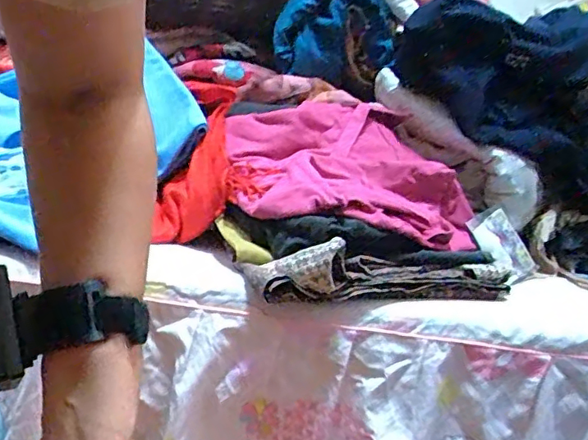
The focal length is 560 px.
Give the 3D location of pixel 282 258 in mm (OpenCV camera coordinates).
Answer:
(-11, 35, 522)

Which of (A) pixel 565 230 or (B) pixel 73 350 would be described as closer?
(B) pixel 73 350

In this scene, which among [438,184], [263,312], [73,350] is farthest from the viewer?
[438,184]

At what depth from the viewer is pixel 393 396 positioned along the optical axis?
20.44 inches

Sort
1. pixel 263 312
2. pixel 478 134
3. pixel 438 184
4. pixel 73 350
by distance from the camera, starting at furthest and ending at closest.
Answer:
pixel 478 134 → pixel 438 184 → pixel 263 312 → pixel 73 350

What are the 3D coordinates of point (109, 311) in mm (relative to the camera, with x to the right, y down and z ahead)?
(-108, 54, 332)

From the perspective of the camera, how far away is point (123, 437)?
0.32m

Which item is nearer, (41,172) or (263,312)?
(41,172)

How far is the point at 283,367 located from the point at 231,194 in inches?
7.06

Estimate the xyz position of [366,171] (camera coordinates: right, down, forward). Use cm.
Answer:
(8.0, -5.4, 62.1)

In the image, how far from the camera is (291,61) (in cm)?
71.2

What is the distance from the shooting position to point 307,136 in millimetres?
651

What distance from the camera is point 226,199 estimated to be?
22.74 inches

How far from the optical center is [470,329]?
1.724 ft

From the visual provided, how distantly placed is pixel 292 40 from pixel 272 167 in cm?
20.7

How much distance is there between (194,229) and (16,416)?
0.775 feet

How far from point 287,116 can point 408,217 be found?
0.601ft

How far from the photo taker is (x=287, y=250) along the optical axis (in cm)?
52.5

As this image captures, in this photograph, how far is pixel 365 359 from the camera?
20.39 inches

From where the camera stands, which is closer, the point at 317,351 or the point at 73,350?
the point at 73,350

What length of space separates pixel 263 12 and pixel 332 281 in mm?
472

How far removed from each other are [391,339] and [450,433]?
11.0cm

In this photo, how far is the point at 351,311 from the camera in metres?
0.52
